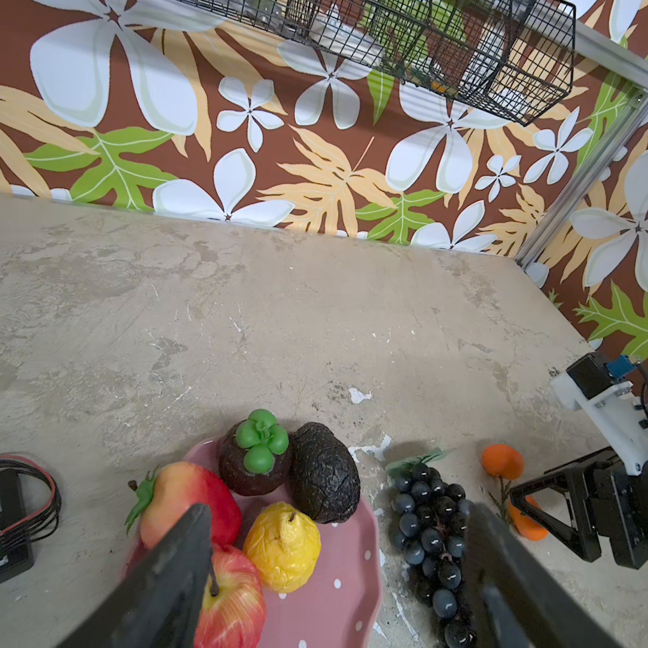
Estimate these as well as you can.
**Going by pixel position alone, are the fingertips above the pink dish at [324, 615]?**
yes

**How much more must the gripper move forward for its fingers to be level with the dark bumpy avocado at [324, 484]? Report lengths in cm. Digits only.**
14

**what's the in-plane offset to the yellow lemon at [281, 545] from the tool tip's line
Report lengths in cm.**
4 left / 16 down

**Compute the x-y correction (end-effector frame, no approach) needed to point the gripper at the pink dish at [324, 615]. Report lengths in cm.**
1 left / 23 down

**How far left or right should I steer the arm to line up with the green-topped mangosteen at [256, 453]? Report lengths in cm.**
6 left

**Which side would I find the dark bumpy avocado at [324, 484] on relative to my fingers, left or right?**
left

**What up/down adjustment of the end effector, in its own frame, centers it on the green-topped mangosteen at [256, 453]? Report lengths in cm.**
13 down

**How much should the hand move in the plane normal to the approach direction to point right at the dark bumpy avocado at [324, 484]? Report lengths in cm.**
1 left / 15 down

